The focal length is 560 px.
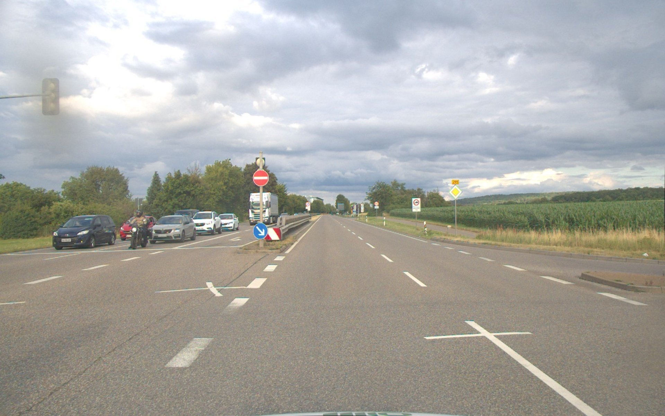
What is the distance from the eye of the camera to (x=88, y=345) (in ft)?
21.6

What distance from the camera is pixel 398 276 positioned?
541 inches

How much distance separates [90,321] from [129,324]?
2.62 feet

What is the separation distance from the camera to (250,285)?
39.2 feet

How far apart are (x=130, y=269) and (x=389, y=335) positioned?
1085cm

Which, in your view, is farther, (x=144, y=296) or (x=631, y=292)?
(x=631, y=292)

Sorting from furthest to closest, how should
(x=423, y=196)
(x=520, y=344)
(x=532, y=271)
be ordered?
(x=423, y=196) → (x=532, y=271) → (x=520, y=344)

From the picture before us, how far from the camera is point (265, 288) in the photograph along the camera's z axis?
1147cm

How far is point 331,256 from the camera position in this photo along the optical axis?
1957cm

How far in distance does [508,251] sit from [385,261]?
27.1 feet

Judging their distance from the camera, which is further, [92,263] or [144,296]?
[92,263]

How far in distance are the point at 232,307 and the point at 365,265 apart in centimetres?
796

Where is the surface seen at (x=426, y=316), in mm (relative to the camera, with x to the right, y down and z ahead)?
(1359, 1628, 8557)

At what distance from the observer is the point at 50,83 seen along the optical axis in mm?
21865

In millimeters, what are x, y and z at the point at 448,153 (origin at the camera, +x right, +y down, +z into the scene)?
(6418, -2852, 32437)

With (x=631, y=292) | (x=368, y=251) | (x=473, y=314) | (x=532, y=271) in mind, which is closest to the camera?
(x=473, y=314)

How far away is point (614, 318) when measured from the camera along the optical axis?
866 centimetres

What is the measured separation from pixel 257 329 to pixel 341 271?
7.36 m

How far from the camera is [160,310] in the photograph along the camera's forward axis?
8.88m

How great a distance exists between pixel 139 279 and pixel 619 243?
1887cm

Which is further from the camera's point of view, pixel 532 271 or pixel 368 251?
pixel 368 251

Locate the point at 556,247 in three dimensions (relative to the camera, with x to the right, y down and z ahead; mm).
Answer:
(8955, 1674, 22944)

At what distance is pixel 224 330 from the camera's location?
7393mm
